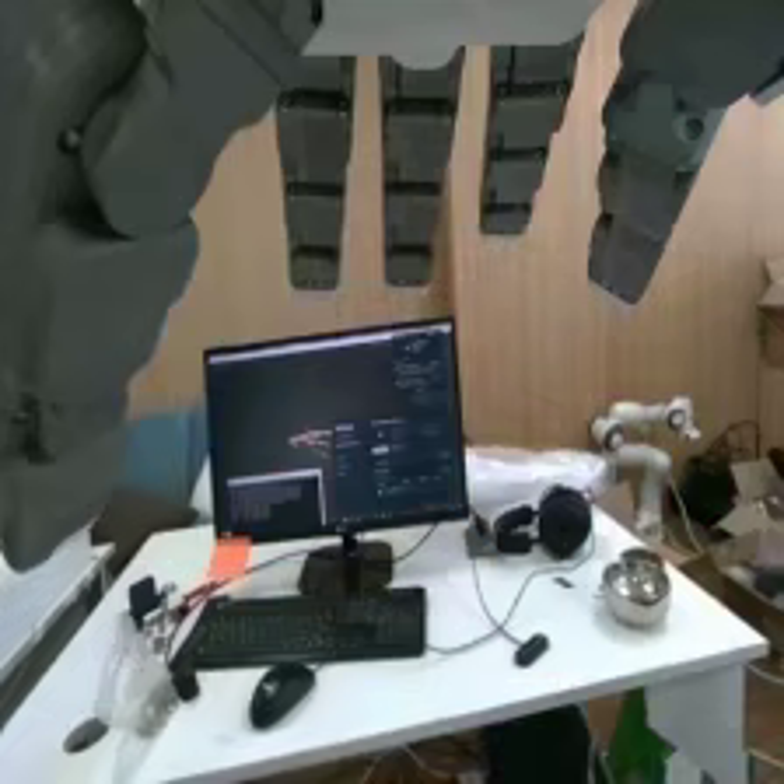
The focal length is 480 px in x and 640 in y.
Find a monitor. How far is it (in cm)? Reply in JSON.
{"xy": [337, 428], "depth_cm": 102.3}
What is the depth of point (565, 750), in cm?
94.3
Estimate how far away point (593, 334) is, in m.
2.81
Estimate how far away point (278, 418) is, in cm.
102.5
